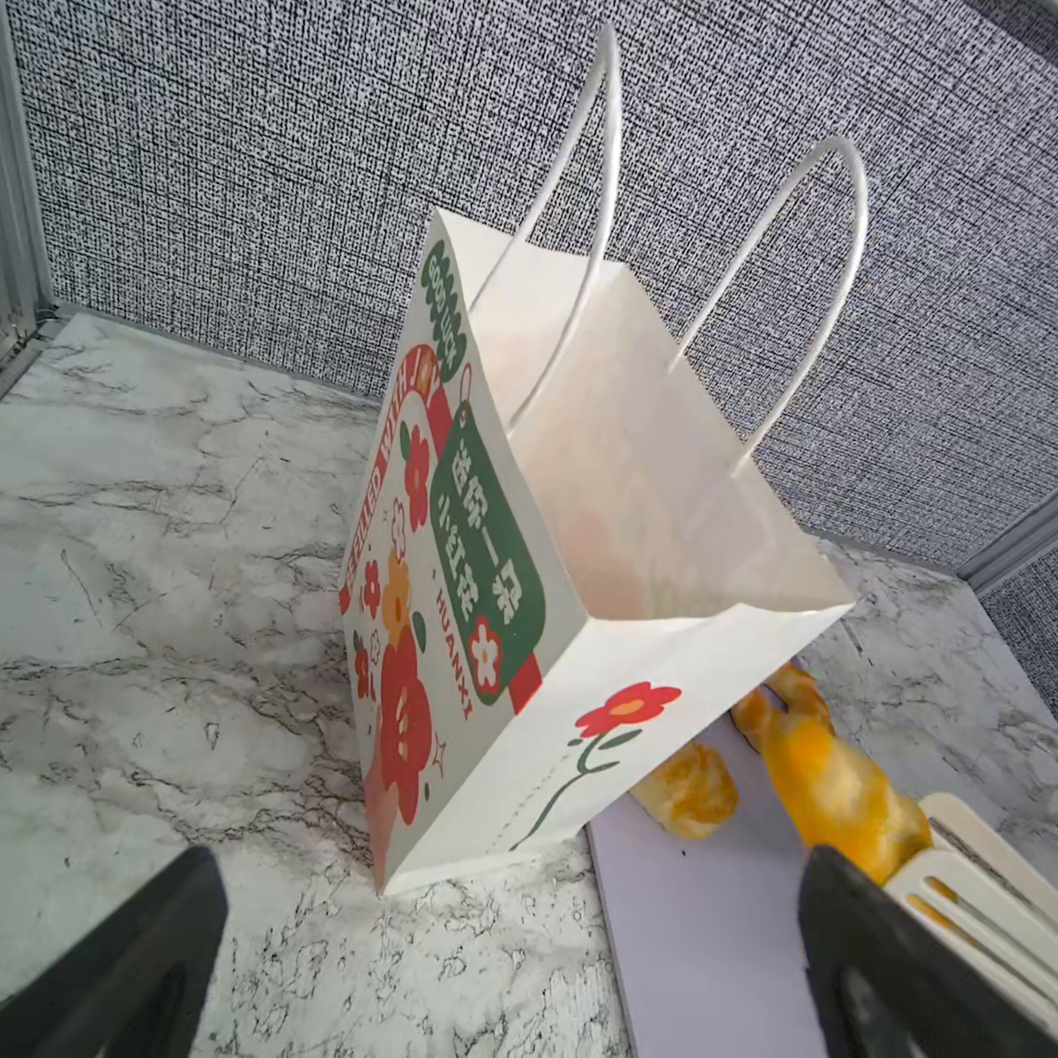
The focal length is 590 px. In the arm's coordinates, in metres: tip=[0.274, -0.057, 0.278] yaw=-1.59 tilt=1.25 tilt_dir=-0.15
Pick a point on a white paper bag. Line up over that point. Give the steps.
White paper bag: at (524, 541)
Going straight down, the gripper lands at: (291, 1047)
Gap right in the image ≈ 0.017 m
Gap up in the image ≈ 0.095 m
Image right, in the arm's axes = (cos(yaw), sin(yaw)) = (cos(-1.59), sin(-1.59)) = (-0.019, -1.000)
Image up, in the arm's axes = (-sin(yaw), cos(yaw)) = (1.000, -0.019)
Move = gap right × image right + gap up × image up = 0.017 × (-0.019, -1.000) + 0.095 × (1.000, -0.019) = (0.095, -0.019) m
Target = tip + move = (0.274, -0.057) + (0.095, -0.019) = (0.369, -0.076) m
Length of the move = √(0.095² + (-0.019)²) = 0.097 m
Already lined up (within 0.02 m)? 0.097 ≥ 0.02, so no
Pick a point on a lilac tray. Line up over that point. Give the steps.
Lilac tray: at (701, 901)
Going straight down, the gripper lands at: (291, 1047)
Gap right in the image ≈ 0.246 m
Gap up in the image ≈ 0.078 m
Image right, in the arm's axes = (cos(yaw), sin(yaw)) = (cos(-1.59), sin(-1.59)) = (-0.019, -1.000)
Image up, in the arm's axes = (-sin(yaw), cos(yaw)) = (1.000, -0.019)
Move = gap right × image right + gap up × image up = 0.246 × (-0.019, -1.000) + 0.078 × (1.000, -0.019) = (0.073, -0.247) m
Target = tip + move = (0.274, -0.057) + (0.073, -0.247) = (0.347, -0.304) m
Length of the move = √(0.073² + (-0.247)²) = 0.258 m
Already lined up (within 0.02 m)? 0.258 ≥ 0.02, so no
